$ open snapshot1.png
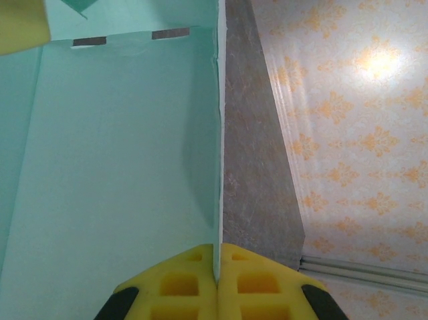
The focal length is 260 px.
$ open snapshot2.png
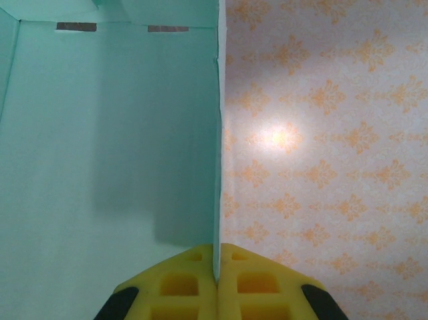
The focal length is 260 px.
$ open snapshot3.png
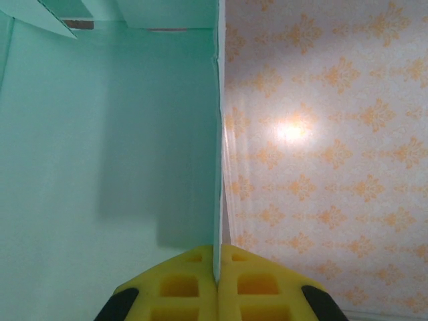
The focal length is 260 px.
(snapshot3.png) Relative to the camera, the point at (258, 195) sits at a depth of 56.3 centimeters.
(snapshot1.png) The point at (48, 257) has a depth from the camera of 14.4 centimeters.
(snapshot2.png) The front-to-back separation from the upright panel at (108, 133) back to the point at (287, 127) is 35.2 centimeters.
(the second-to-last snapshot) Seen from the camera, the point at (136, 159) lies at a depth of 11.5 centimeters.
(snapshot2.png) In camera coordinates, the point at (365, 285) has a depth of 57.3 centimeters.
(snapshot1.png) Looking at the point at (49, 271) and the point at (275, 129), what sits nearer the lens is the point at (49, 271).
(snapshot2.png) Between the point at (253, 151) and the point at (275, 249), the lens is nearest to the point at (253, 151).
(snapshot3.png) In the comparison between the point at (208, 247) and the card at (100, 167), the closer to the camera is the point at (208, 247).
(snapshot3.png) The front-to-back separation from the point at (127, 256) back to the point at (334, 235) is 45.2 centimeters.
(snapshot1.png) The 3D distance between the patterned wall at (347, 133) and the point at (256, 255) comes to 43.8 centimeters.
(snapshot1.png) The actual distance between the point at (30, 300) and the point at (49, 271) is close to 1.8 centimeters.
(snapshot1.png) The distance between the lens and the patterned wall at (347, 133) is 45.4 centimeters.
